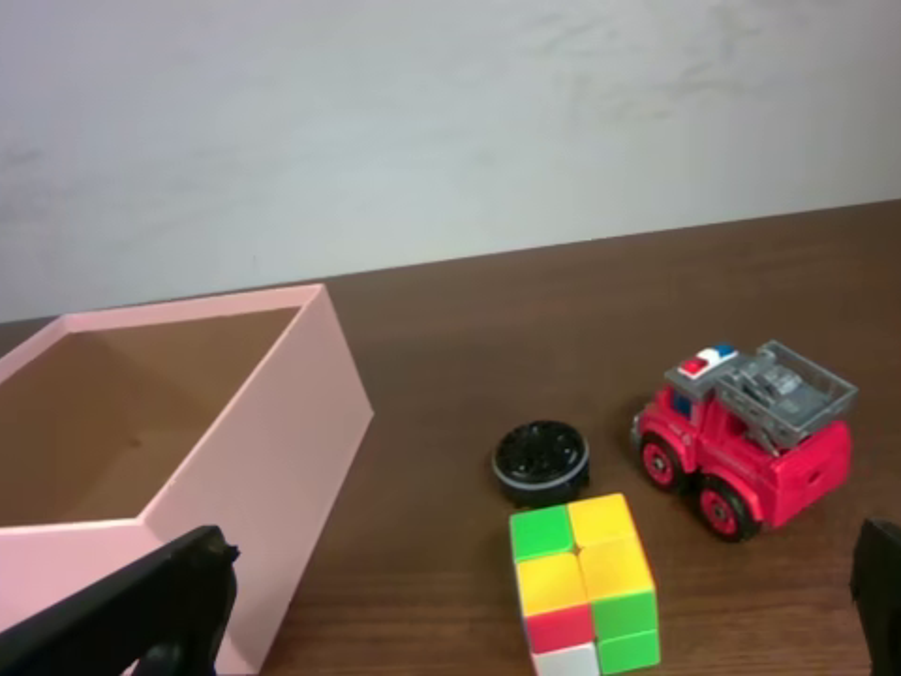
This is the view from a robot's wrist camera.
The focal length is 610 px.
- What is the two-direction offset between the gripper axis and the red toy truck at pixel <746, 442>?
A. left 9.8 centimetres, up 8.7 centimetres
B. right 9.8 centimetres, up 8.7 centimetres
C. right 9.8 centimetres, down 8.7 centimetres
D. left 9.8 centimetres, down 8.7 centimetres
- C.
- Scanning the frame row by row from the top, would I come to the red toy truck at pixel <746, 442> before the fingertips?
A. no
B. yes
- B.
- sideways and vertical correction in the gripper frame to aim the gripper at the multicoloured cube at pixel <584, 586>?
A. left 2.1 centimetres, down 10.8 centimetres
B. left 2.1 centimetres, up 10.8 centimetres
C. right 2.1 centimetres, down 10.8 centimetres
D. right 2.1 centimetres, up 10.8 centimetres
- C.
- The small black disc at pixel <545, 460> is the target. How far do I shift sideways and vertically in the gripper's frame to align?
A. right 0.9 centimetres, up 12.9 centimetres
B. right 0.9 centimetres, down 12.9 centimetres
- B.
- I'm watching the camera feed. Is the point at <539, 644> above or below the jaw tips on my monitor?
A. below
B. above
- A.
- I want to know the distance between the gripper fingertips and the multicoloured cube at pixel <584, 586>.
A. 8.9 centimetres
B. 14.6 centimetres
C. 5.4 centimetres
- B.
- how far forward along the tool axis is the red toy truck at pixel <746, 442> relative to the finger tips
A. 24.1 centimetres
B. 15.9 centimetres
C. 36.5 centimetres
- B.
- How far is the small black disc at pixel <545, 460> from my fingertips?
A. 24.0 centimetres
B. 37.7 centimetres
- A.
